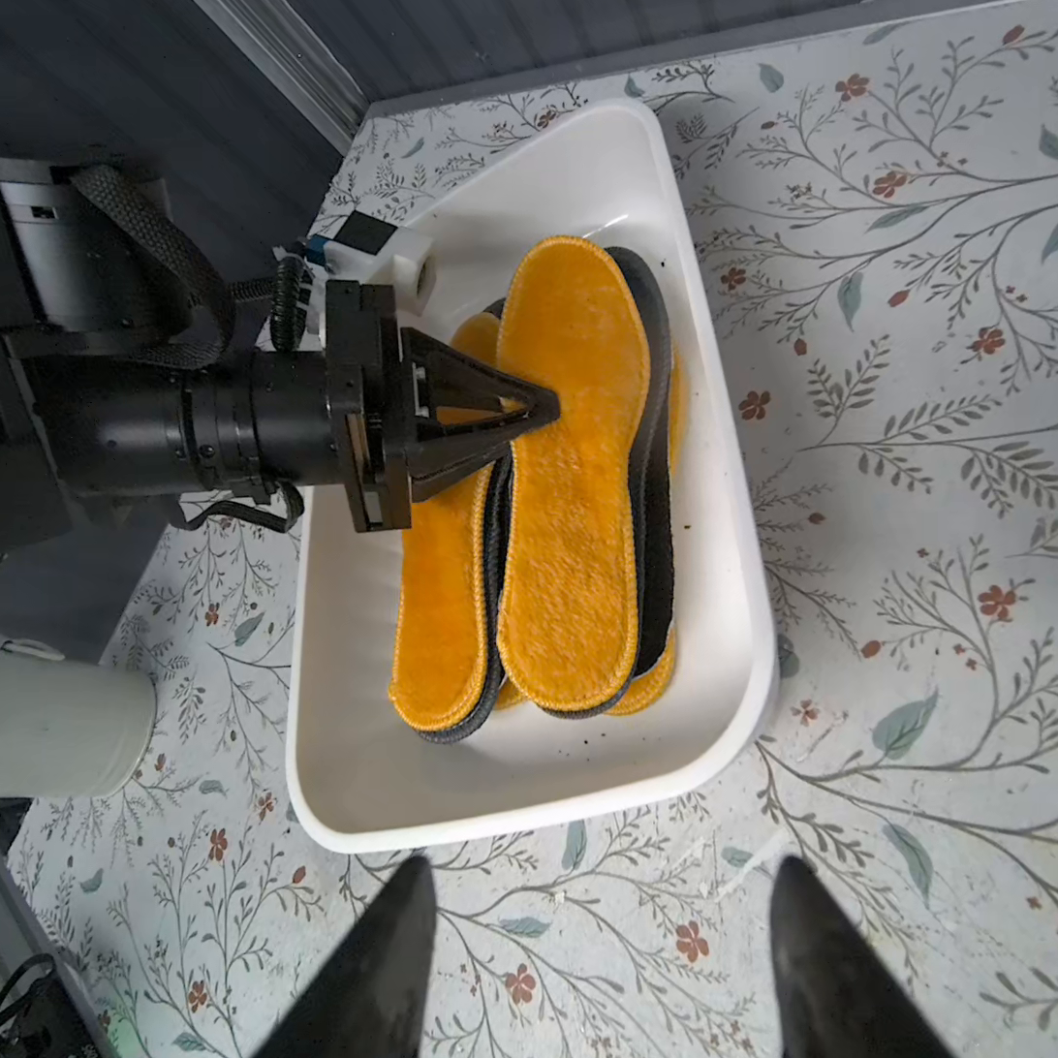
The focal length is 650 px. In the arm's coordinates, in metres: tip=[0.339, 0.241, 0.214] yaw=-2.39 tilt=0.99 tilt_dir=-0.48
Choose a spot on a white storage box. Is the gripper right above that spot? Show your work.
White storage box: at (381, 790)
Going straight down, the gripper lands at: (844, 874)
Gap right in the picture ~ -0.210 m
Gap up in the picture ~ 0.033 m
Picture right, in the arm's axes = (cos(yaw), sin(yaw)) = (cos(-2.39), sin(-2.39)) = (-0.731, -0.683)
Picture up, in the arm's axes = (-sin(yaw), cos(yaw)) = (0.683, -0.731)
Move = gap right * picture right + gap up * picture up = -0.210 * (-0.731, -0.683) + 0.033 * (0.683, -0.731) = (0.176, 0.119) m
Goal = tip + move = (0.339, 0.241) + (0.176, 0.119) = (0.515, 0.360) m
Distance to move = sqrt(0.176**2 + 0.119**2) = 0.212 m
Lined up (within 0.02 m)? 0.212 >= 0.02, so no
